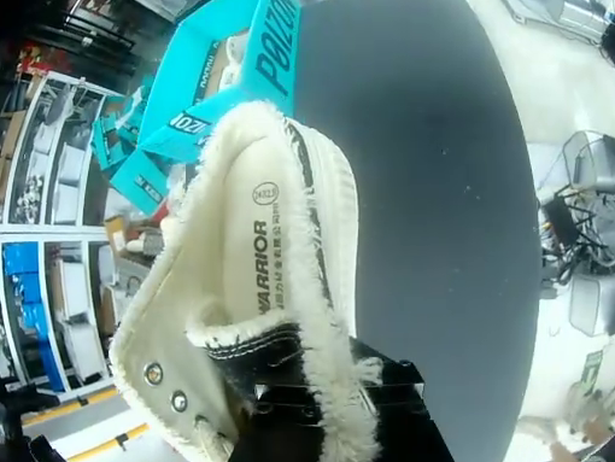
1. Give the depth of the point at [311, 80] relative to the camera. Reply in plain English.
The point at [311, 80] lies at roughly 42.6 centimetres from the camera.
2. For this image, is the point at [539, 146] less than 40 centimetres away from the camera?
no
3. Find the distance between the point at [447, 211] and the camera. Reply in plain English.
The point at [447, 211] has a depth from the camera of 31.6 centimetres.
